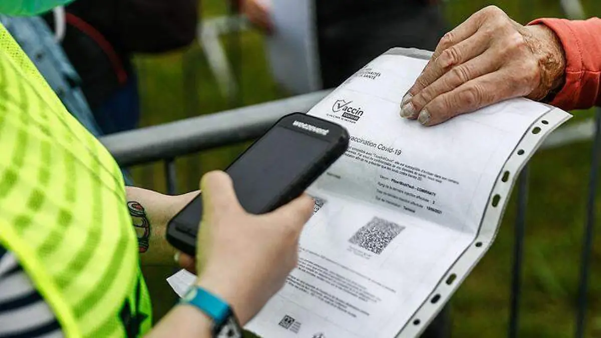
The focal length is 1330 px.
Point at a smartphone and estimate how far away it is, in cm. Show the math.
Position in the image: (271, 172)
Edges: (168, 241), (339, 125)
Apparent size = sqrt((339 - 168)**2 + (241 - 125)**2) = 207 px
Physical size ~ 14.5 cm
Distance = focal length * physical size / apparent size = 1330 * 14.5 / 207 = 93.2 cm
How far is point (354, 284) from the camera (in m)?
0.96
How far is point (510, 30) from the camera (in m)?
1.08
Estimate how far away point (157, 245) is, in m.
1.08
